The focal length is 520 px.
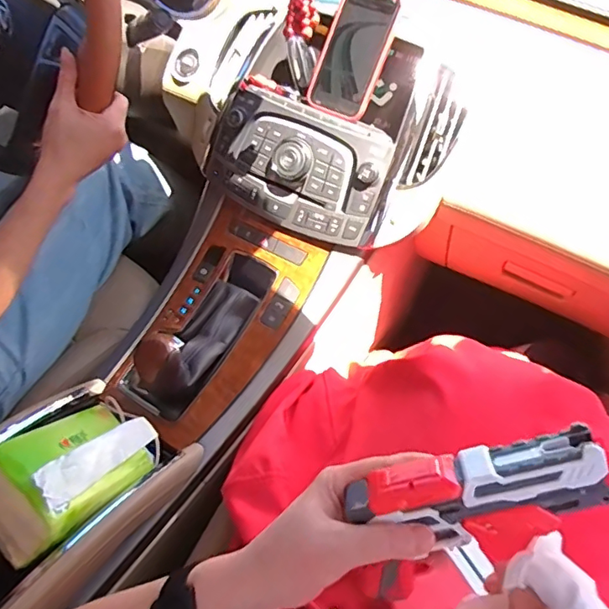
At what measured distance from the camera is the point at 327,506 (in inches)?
13.79

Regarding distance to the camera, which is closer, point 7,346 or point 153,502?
point 153,502

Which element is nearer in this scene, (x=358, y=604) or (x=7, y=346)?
(x=358, y=604)

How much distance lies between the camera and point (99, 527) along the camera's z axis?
0.48m

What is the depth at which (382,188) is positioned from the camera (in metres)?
0.65

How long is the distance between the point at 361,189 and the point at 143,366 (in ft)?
1.09

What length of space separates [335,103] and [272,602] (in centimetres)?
56.2

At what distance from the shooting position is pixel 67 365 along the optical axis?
29.36 inches

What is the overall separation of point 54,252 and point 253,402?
33.9cm

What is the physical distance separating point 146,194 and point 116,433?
1.597 feet

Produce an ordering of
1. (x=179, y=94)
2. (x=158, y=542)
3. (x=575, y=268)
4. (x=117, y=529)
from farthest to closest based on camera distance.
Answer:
1. (x=179, y=94)
2. (x=575, y=268)
3. (x=158, y=542)
4. (x=117, y=529)

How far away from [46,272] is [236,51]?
40.0cm

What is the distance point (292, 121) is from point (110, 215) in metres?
0.33

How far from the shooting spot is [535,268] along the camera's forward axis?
0.69 metres

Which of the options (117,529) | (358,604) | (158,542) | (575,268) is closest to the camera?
(358,604)

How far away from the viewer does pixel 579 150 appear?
0.62 metres

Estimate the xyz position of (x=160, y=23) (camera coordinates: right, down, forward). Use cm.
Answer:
(-17.7, -34.7, 63.6)

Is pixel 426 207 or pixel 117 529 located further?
pixel 426 207

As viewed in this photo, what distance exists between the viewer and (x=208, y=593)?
1.146 feet

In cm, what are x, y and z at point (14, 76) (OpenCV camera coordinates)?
(-39.3, -31.0, 70.7)

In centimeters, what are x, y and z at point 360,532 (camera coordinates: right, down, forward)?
(3.4, 14.0, 32.7)

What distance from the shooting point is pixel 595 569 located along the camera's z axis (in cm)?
43.8

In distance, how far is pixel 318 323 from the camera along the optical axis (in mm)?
692
